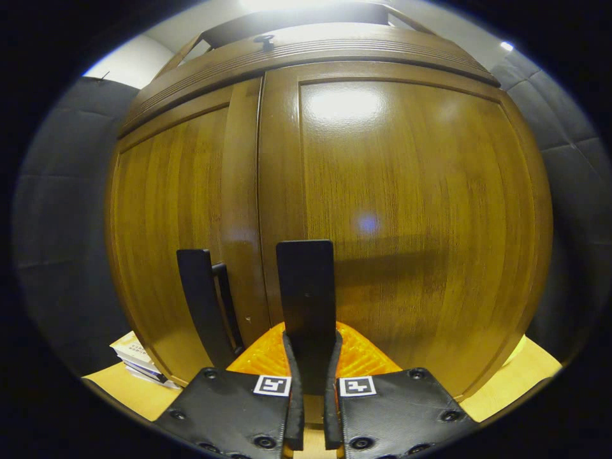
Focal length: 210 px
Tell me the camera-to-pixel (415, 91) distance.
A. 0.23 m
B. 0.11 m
B

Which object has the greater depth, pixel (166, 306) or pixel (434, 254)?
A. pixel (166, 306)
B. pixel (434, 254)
A

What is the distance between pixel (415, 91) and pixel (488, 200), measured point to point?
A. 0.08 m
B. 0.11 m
B

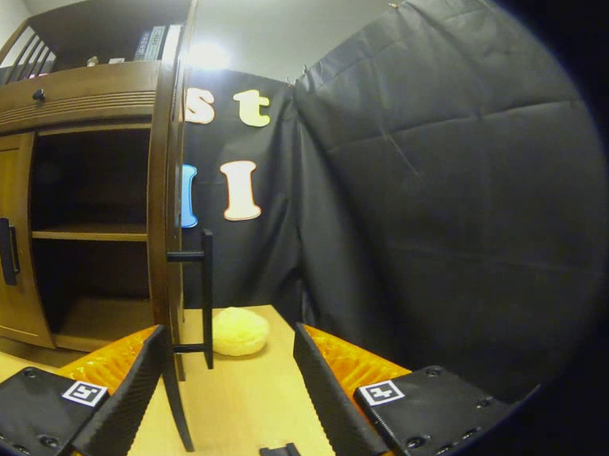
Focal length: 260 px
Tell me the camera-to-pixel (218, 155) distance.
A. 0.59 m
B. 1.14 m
B

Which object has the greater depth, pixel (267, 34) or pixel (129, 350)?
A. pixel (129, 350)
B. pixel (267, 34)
B

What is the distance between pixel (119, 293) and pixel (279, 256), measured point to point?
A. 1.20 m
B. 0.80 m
B

